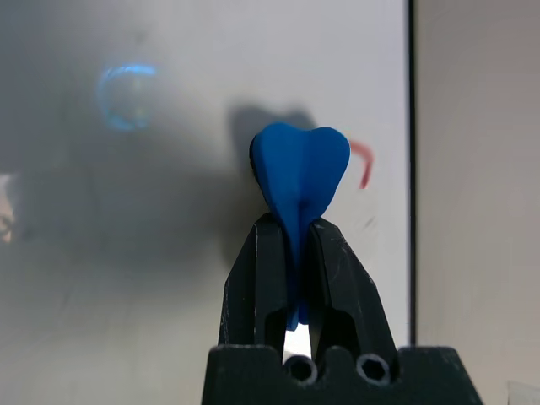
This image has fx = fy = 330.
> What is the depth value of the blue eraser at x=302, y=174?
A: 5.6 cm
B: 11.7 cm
B
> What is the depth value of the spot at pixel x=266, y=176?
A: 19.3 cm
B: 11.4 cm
B
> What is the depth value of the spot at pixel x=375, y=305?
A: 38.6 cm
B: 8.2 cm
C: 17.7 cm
B
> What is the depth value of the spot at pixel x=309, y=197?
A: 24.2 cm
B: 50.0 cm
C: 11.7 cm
C
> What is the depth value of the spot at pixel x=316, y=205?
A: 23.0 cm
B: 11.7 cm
B
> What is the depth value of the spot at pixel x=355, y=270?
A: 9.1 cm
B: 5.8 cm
A
